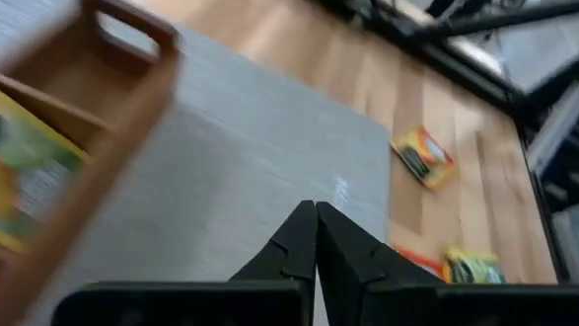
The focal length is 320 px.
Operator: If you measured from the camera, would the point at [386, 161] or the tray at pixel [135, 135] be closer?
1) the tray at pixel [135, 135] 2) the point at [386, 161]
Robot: 1
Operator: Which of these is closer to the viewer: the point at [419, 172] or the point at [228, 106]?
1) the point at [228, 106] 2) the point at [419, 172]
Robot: 1
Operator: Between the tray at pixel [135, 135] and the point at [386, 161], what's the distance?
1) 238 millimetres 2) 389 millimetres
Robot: 1
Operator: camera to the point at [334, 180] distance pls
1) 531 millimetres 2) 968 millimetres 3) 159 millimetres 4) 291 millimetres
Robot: 4
